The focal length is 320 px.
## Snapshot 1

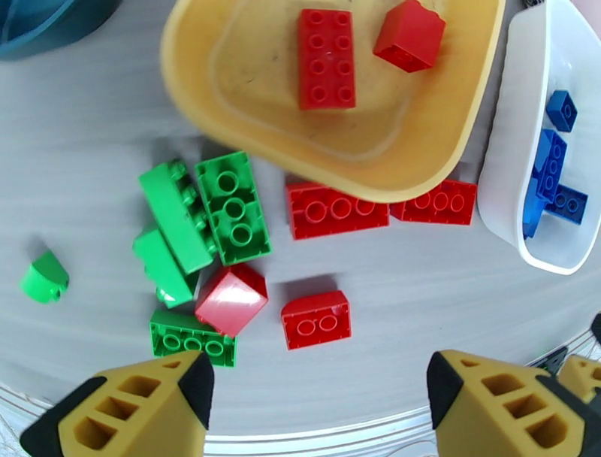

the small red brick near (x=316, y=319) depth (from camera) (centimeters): 21.4
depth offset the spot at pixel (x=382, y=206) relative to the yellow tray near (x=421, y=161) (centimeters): 3.0
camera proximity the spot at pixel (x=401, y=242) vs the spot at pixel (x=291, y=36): spot at pixel (x=291, y=36)
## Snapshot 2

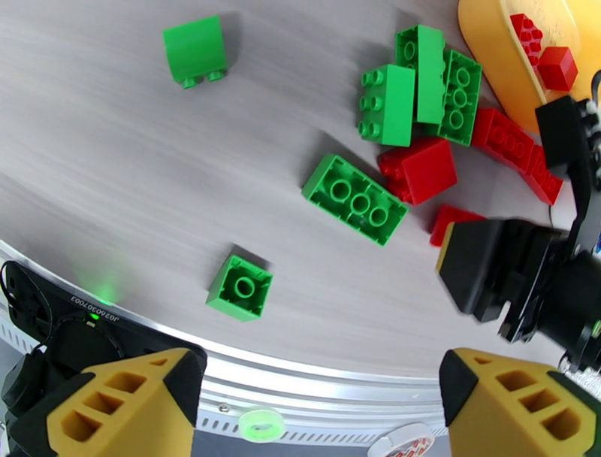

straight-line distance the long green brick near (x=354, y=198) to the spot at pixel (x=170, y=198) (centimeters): 11.6
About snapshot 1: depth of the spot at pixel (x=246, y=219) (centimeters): 18.8
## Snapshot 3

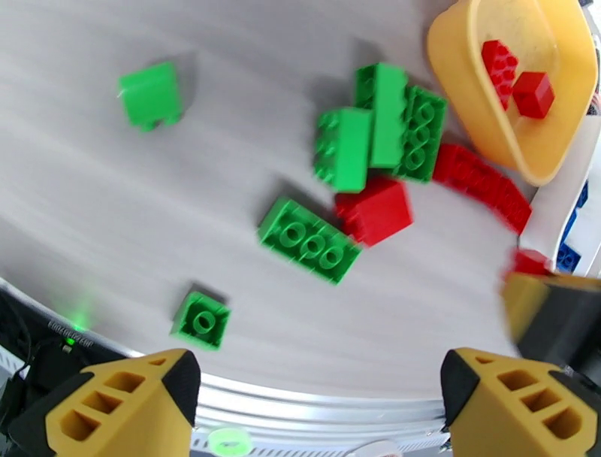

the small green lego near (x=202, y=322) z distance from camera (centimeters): 20.0
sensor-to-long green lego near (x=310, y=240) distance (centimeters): 20.4
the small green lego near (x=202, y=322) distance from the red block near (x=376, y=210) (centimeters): 13.8
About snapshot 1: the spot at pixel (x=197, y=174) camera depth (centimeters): 17.2
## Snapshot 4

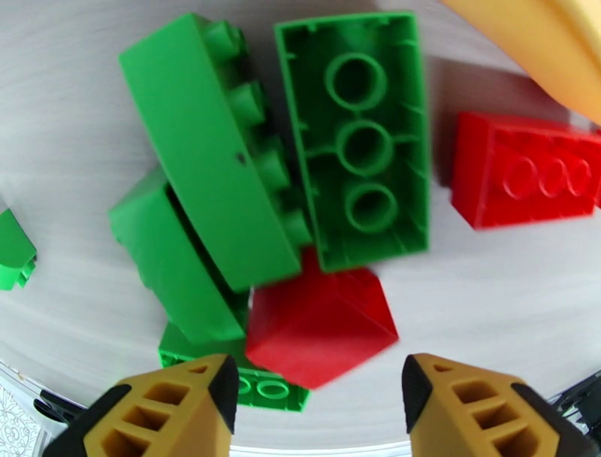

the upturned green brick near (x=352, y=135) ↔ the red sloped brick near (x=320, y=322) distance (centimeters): 5.1
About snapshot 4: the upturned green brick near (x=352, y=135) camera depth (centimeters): 7.8
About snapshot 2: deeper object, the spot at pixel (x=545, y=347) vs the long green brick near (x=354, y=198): spot at pixel (x=545, y=347)
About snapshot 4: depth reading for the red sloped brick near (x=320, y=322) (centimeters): 8.5
